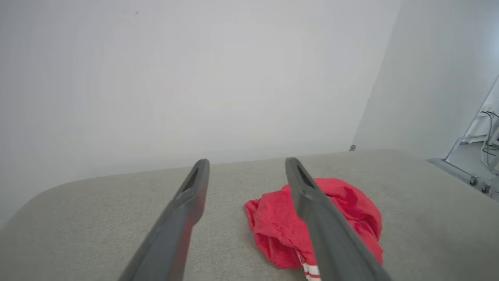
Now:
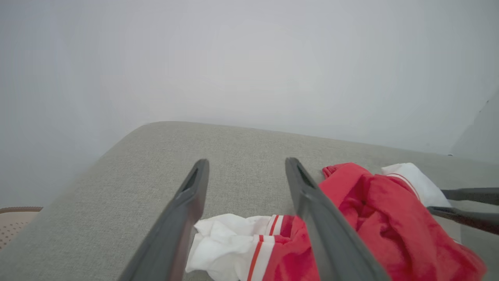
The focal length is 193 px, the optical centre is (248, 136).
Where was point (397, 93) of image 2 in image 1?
[301, 107]
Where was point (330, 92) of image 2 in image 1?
[244, 116]
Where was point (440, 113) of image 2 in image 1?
[337, 116]
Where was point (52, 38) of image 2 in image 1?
out of view
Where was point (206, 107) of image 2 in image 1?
[116, 155]
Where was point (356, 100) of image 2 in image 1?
[269, 118]
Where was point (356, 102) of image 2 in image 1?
[270, 120]
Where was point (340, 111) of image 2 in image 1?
[257, 130]
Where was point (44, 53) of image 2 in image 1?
out of view
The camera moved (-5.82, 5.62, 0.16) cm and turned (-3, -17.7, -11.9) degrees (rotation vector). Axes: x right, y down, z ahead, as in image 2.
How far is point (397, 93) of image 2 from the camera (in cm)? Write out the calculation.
Same point in image 1: (301, 107)
Lens distortion: small
Corrected for the turn = (301, 107) rotated by (3, 17.7, 11.9) degrees = (381, 112)
Disparity in y = 112 - 93 = 19 px
Pixels from centre = 112 - 136 = -24 px
Depth = (focal length × move down - pixels from centre × move ahead) / disparity = (193 × 5.62 - (-24) × 0.16) / 19 = (1084.66 - (-3.84)) / 19 = 1088.5 / 19 = 57.3 cm
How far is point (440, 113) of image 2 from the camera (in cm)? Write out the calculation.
Same point in image 1: (337, 116)
Lens distortion: too large to triangulate
Depth ≈ 59.5 cm
